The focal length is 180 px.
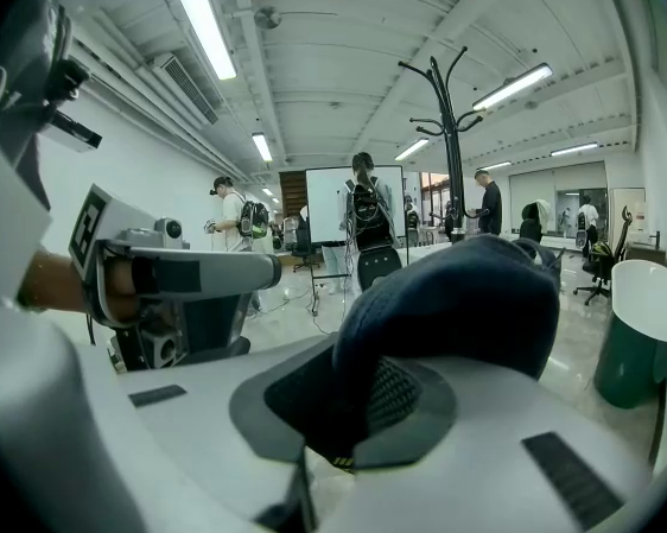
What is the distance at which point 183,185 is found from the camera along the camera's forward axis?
2625 mm

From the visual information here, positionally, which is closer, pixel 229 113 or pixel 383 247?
pixel 383 247

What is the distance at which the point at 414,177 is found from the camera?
3817mm

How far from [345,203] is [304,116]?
2611 mm

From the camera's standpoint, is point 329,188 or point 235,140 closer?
point 329,188

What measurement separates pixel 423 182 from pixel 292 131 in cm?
327.8

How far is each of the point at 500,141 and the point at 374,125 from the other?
317.4 centimetres

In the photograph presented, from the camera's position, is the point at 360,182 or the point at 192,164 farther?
the point at 192,164

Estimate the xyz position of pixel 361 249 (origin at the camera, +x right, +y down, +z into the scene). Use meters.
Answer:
(0.184, -0.109, 1.166)

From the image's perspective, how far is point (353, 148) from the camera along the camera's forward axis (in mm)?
3752

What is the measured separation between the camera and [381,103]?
2.075 metres

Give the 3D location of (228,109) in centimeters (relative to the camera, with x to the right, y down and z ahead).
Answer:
(-158.2, -221.3, 184.4)

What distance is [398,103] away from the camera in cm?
193.5

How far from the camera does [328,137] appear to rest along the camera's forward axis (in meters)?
3.381

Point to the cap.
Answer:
(463,305)

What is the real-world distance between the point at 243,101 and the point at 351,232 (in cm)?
271.4

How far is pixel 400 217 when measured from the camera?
1.696 metres

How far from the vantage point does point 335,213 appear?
1.725 meters
